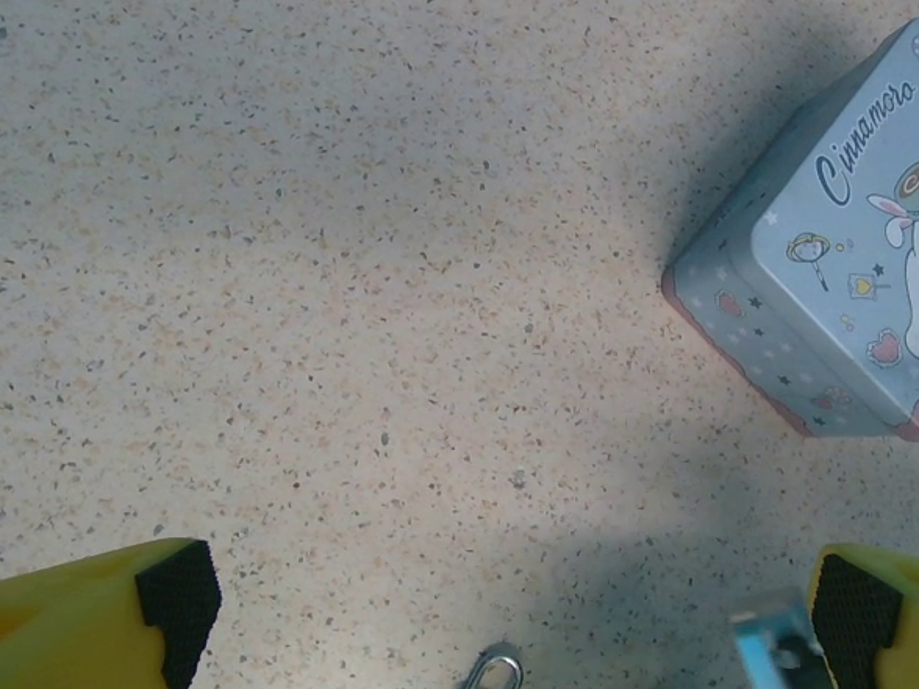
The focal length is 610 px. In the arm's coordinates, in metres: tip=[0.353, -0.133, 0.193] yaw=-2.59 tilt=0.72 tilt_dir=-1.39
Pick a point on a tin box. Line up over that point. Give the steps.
Tin box: at (852, 249)
Going straight down, the gripper lands at: (383, 503)
Error right in the image ≈ 0.185 m
Error up in the image ≈ 0.107 m
Image right, in the arm's axes = (cos(yaw), sin(yaw)) = (cos(-2.59), sin(-2.59)) = (-0.852, -0.524)
Image up, in the arm's axes = (-sin(yaw), cos(yaw)) = (0.524, -0.852)
Move = error right × image right + error up × image up = 0.185 × (-0.852, -0.524) + 0.107 × (0.524, -0.852) = (-0.102, -0.188) m
New position = tip + move = (0.353, -0.133) + (-0.102, -0.188) = (0.251, -0.321) m
Distance to move = √((-0.102)² + (-0.188)²) = 0.214 m
Lined up before moving (within 0.02 m)? 0.214 ≥ 0.02, so no
